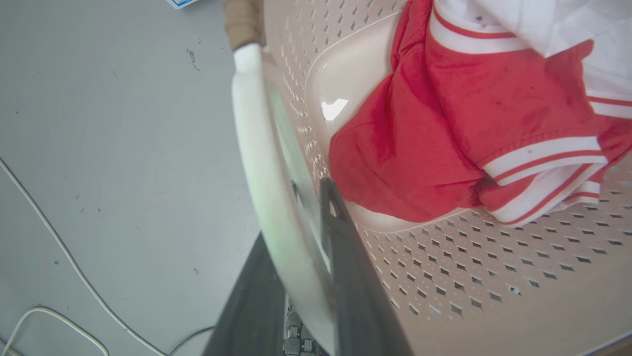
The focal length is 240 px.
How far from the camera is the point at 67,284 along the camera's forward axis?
43.3cm

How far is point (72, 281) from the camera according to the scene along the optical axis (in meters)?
0.433

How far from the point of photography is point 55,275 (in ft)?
1.406

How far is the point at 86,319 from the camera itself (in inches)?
17.26
